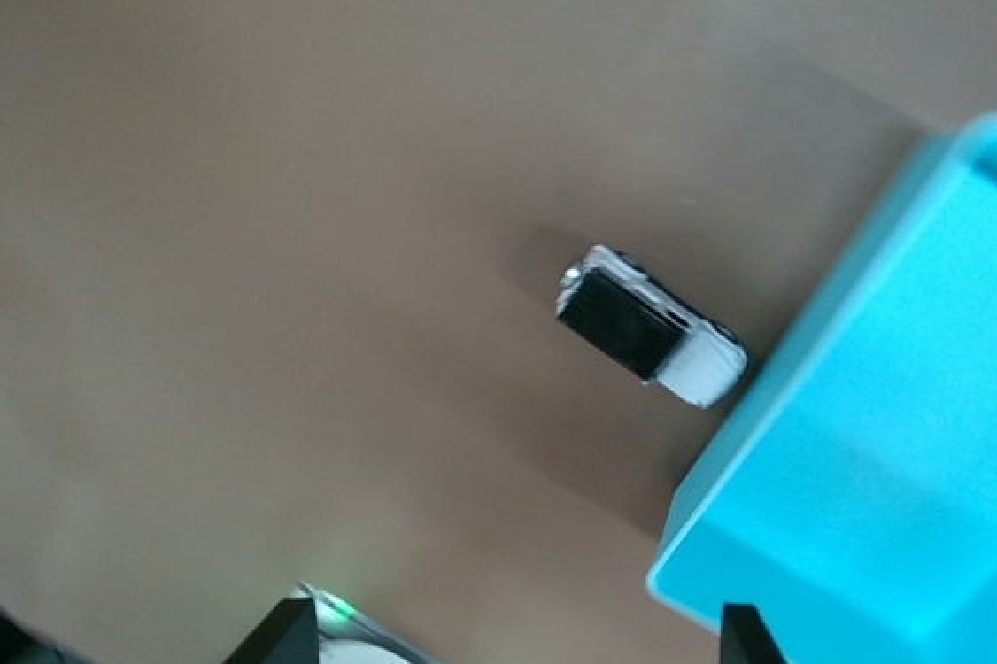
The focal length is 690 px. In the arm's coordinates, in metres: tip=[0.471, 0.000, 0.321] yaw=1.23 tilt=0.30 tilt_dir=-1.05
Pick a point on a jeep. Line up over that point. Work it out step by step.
Jeep: at (649, 330)
Going straight down, the gripper lands at: (635, 323)
Offset right in the picture ≈ 0.008 m
Offset up in the picture ≈ -0.004 m
Picture right, in the arm's axes = (cos(yaw), sin(yaw)) = (cos(1.23), sin(1.23)) = (0.334, 0.942)
Picture up, in the arm's axes = (-sin(yaw), cos(yaw)) = (-0.942, 0.334)
Move = offset right × picture right + offset up × picture up = 0.008 × (0.334, 0.942) + (-0.004) × (-0.942, 0.334) = (0.006, 0.006) m
Goal = tip + move = (0.471, 0.000) + (0.006, 0.006) = (0.477, 0.006) m
Length of the move = √(0.006² + 0.006²) = 0.008 m
Lined up before moving (within 0.02 m)? 0.008 < 0.02, so yes
